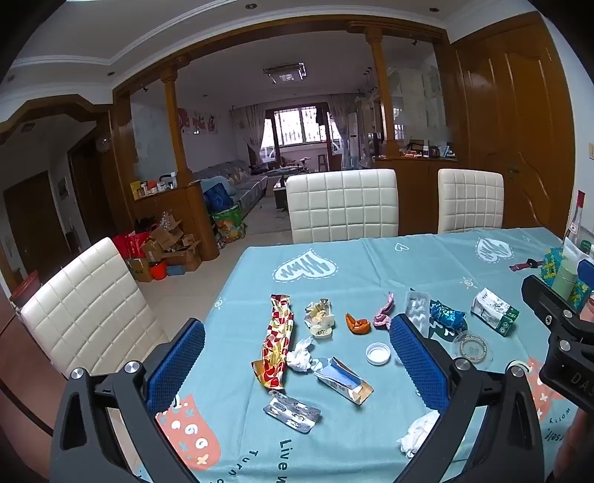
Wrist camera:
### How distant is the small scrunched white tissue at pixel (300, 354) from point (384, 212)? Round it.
61 centimeters

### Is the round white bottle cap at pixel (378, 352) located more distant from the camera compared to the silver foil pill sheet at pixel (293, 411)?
yes

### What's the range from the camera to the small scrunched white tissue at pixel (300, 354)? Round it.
34 centimeters

